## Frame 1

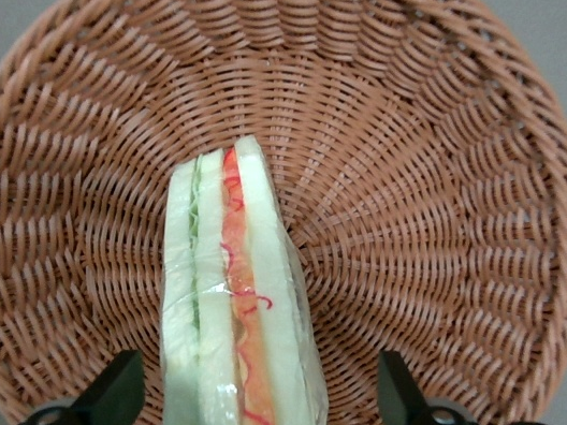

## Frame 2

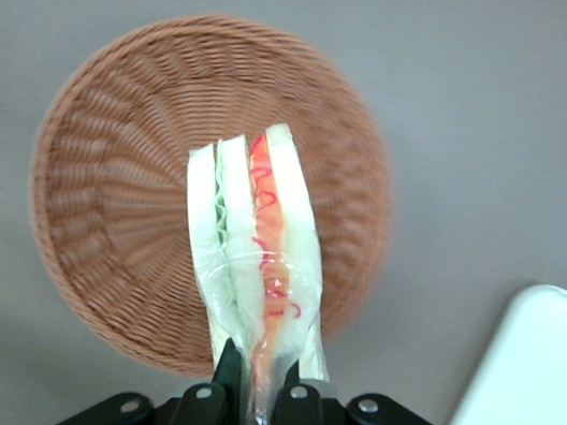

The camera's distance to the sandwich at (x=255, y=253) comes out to 145mm.
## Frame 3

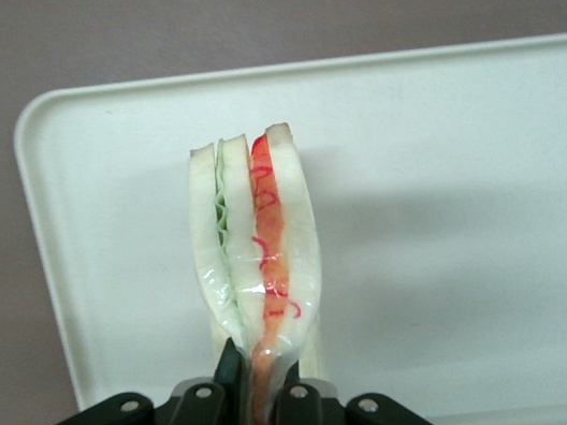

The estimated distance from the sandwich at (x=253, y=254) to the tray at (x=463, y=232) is 178mm.
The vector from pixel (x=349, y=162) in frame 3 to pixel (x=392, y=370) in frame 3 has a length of 148mm.
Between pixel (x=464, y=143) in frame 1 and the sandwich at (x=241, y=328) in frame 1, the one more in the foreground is the sandwich at (x=241, y=328) in frame 1.
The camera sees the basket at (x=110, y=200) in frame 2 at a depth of 386mm.
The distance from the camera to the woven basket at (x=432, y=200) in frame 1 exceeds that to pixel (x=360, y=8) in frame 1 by 36mm.
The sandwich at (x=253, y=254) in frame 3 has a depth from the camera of 141mm.
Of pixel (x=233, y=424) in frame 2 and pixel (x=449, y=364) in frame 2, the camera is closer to pixel (x=233, y=424) in frame 2.
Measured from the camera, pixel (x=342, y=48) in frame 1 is 209mm away.
